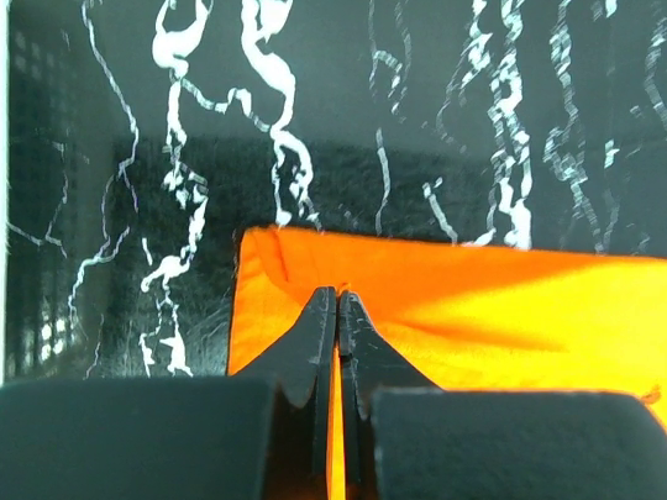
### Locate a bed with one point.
No bed in view, so I can't say.

### Could you estimate how far the point at column 299, row 52 is from the camera, in m? Tell me briefly.
Maybe 0.233 m.

### The point at column 239, row 225 is how far from the camera, in m? Tell me briefly.
Maybe 0.229 m.

